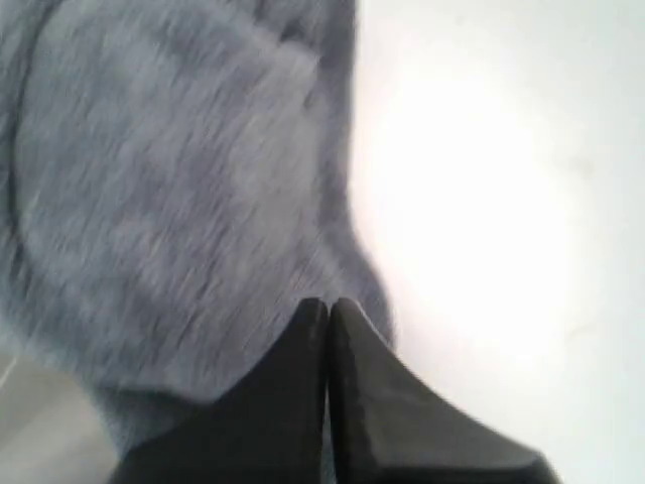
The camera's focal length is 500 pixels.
<question>Estimate the distance that separates point <541, 278> and point <132, 361>. I need it in centimetres. Just the number.</question>
<answer>16.1</answer>
<question>Range to point <435, 33> in centimetres? Just the number.</question>
<answer>22.1</answer>
<question>Relative to the camera, is point <124, 88> farther off than point <421, 178>?</question>
<answer>No.</answer>
<question>I need to know which of point <270, 415> and point <386, 336> is farther from the camera.</question>
<answer>point <386, 336></answer>
<question>How far is point <132, 361> from where the picture was taken in centimetres? Just the number.</question>
<answer>14.8</answer>
